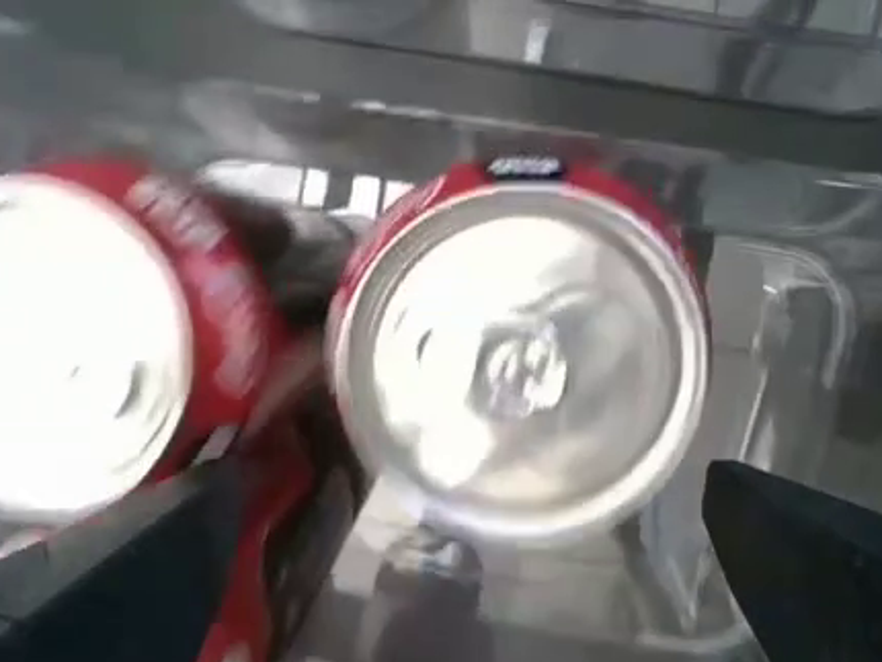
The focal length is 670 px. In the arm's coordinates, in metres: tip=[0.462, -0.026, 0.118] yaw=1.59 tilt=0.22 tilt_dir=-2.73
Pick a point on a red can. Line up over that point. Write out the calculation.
Red can: pixel (519, 369)
Where the gripper would land: (485, 490)
Offset right in the image ≈ 0.004 m
Offset up in the image ≈ 0.022 m
Image right, in the arm's axes = (cos(yaw), sin(yaw)) = (cos(1.59), sin(1.59)) = (-0.019, 1.000)
Image up, in the arm's axes = (-sin(yaw), cos(yaw)) = (-1.000, -0.019)
Move = offset right · image right + offset up · image up = 0.004 · (-0.019, 1.000) + 0.022 · (-1.000, -0.019) = (-0.022, 0.004) m
Target = tip + move = (0.462, -0.026) + (-0.022, 0.004) = (0.440, -0.022) m
Distance to move = √((-0.022)² + 0.004²) = 0.022 m
Lined up to begin with (within 0.02 m)? 0.022 ≥ 0.02, so no
